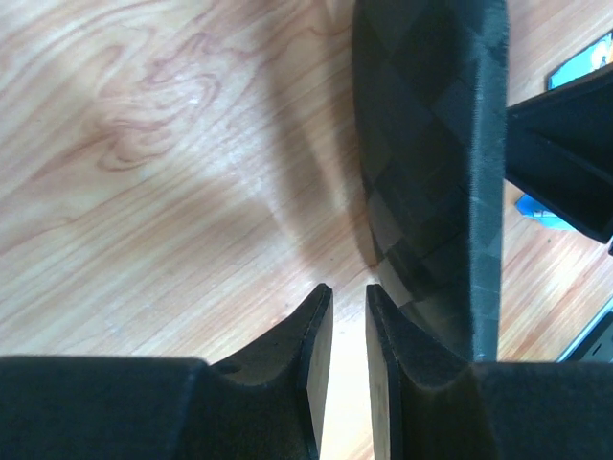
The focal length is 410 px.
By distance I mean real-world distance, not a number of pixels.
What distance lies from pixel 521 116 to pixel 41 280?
0.189m

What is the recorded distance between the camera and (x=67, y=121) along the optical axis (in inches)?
5.03

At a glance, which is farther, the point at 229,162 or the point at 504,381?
the point at 229,162

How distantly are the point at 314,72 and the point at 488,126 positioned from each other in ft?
0.266

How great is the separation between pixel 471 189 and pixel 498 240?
1.9 centimetres

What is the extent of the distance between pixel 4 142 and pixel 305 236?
10.6cm

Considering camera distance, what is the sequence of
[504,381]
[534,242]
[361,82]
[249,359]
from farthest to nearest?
[534,242] > [361,82] > [249,359] > [504,381]

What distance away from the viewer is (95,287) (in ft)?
0.485

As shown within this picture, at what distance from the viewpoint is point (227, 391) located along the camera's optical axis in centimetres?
4.2

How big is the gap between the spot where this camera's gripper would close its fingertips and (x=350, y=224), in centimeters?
5.0

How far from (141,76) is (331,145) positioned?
7.4 cm

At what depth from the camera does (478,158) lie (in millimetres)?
101

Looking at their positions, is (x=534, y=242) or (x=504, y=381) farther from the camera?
(x=534, y=242)

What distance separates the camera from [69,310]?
5.77 inches

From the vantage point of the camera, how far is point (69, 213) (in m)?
0.136

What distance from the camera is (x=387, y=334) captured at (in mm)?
92

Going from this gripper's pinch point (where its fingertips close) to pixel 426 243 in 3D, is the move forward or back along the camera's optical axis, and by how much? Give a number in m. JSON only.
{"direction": "back", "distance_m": 0.020}

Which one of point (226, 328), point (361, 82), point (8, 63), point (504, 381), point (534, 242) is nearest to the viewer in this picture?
point (504, 381)

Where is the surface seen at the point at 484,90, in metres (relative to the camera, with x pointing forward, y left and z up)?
(0.094, -0.042, 0.033)

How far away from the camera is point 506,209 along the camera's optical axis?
0.814 feet

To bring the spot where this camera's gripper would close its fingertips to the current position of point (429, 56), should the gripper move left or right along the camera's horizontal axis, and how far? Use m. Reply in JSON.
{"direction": "right", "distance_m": 0.018}

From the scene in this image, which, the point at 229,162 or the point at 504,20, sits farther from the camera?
the point at 229,162

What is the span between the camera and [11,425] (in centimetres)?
3.3

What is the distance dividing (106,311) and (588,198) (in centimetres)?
18.7

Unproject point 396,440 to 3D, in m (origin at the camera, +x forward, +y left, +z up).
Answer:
(0.060, -0.013, -0.031)

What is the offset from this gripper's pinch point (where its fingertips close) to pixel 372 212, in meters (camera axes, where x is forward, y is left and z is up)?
(0.022, -0.013, 0.027)

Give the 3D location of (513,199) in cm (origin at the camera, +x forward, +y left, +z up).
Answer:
(24.8, -13.1, 1.9)
